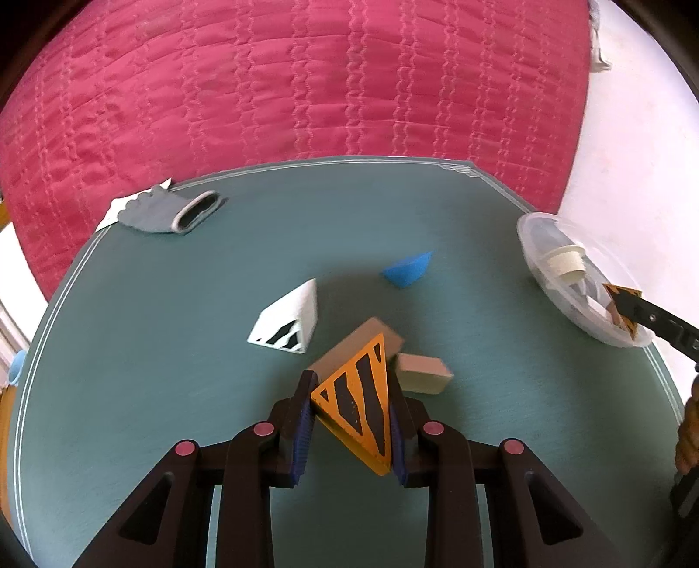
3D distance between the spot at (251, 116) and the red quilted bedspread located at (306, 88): 110 mm
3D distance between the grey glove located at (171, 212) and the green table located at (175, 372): 233 mm
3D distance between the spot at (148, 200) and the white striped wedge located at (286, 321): 347 mm
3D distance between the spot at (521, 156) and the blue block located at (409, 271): 654 mm
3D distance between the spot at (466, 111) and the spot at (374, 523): 688 mm
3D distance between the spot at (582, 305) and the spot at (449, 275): 130 mm
